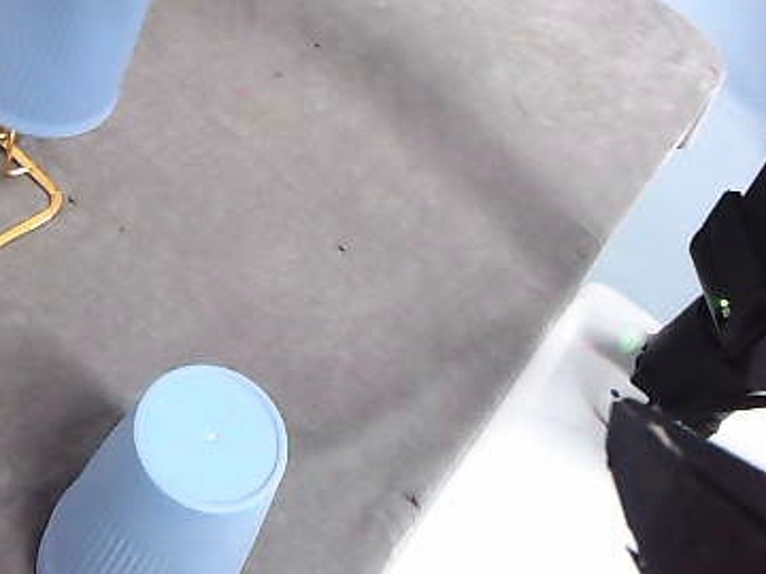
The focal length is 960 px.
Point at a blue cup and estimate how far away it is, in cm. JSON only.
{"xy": [154, 530], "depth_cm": 33.8}
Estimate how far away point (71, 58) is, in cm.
41.7
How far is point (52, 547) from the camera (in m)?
0.40
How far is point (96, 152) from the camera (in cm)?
58.5
